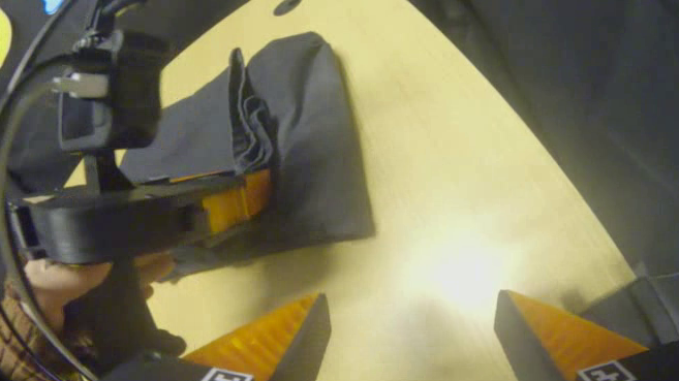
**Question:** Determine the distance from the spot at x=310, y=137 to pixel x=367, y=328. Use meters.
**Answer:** ~0.187 metres

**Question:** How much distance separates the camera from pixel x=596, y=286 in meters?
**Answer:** ~0.153 metres

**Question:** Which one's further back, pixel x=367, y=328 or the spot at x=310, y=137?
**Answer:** The spot at x=310, y=137

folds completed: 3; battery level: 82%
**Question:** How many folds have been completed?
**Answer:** 3 folds have been completed.

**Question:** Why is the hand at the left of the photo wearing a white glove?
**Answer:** The hand isn't wearing a white glove; its fingers are bare.

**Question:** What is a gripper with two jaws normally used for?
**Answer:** It is normally used for grasping, holding and moving objects.

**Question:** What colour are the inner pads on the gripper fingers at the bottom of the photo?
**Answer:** Orange

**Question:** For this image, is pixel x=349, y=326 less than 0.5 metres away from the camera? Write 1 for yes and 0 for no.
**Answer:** 1

